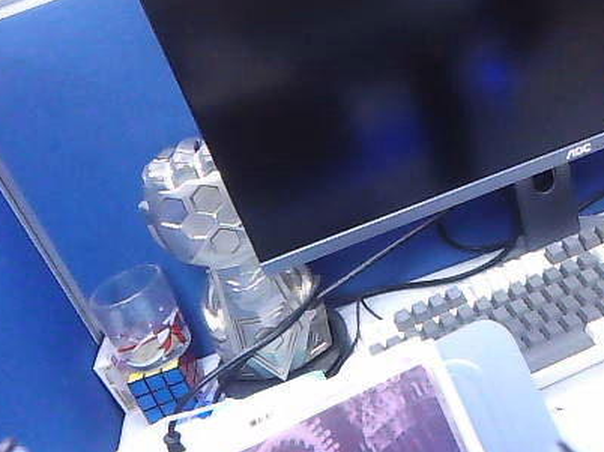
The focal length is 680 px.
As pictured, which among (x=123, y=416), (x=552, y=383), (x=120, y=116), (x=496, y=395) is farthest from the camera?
(x=123, y=416)

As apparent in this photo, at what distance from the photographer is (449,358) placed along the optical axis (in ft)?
1.16

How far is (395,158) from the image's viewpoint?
0.58 metres

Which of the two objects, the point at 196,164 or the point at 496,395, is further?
the point at 196,164

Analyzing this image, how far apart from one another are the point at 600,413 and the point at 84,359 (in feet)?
1.72

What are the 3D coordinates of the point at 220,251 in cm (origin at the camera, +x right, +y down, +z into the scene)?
(-7.6, 2.4, 64.9)

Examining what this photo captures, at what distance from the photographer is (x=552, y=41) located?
0.55 meters

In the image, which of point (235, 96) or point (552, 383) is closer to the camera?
point (235, 96)

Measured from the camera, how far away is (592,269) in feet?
2.16

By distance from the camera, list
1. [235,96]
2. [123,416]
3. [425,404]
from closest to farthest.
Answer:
[425,404], [235,96], [123,416]

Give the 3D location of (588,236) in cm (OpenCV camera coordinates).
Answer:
(29.6, 1.1, 69.1)

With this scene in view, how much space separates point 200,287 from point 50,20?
1.052 ft

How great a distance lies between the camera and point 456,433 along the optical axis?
11.94 inches

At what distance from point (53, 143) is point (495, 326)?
52.0 cm

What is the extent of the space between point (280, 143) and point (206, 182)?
113mm

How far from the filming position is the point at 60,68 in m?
0.68

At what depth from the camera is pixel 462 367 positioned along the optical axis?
35.2 centimetres

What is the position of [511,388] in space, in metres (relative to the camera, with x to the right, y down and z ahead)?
(0.108, 0.084, 0.352)

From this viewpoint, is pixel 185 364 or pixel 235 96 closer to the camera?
pixel 235 96

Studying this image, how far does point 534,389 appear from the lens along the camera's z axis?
353mm

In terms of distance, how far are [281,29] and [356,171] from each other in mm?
139

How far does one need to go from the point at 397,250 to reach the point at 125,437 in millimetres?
364

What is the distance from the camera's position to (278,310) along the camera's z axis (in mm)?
688
